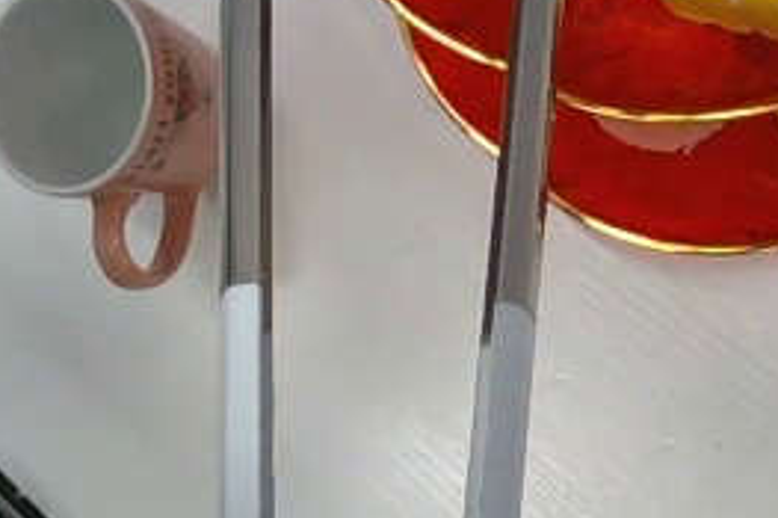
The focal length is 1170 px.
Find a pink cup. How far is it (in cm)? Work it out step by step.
Location: (99, 96)
Opposite edges: (7, 3), (196, 203)
Size in pixels = √((196 - 7)² + (203 - 3)²) = 275 px
Actual size ≈ 9.3 cm
Distance = focal length · actual size / size in pixels = 1170 · 9.3 / 275 = 39.6 cm
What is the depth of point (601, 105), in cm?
25.9
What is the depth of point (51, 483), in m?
0.493
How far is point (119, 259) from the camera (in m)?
0.388
